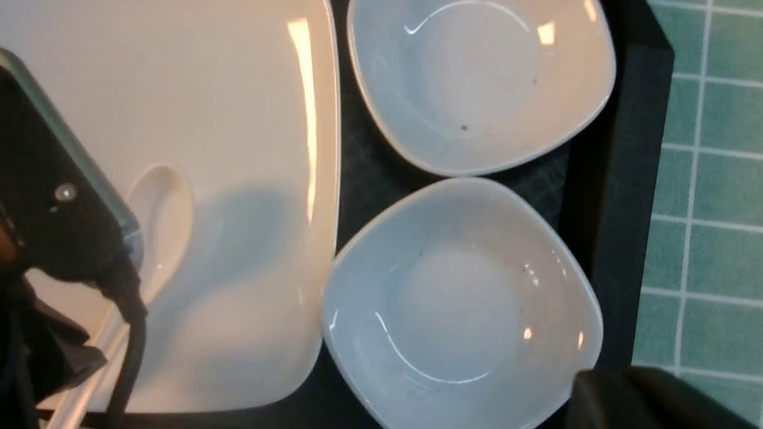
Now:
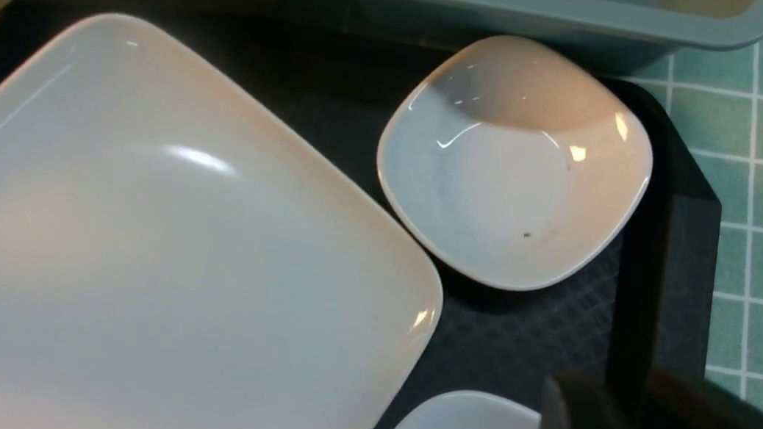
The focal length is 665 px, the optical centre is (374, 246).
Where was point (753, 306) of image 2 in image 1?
[701, 156]
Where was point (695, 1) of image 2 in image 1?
out of view
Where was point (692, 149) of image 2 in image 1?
out of view
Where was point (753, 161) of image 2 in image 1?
[710, 8]
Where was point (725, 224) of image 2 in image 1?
[678, 75]
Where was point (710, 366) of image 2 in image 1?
[657, 215]
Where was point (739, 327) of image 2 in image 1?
[686, 177]
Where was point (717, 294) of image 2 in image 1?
[666, 146]
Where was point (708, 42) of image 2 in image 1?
out of view
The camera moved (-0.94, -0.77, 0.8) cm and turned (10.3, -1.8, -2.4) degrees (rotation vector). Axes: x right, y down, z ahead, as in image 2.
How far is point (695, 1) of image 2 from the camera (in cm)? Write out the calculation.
In image 1: out of view, so can't triangulate
Depth ≈ 35.5 cm
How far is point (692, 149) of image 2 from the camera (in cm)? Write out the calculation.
In image 1: out of view, so can't triangulate
Depth ≈ 38.2 cm
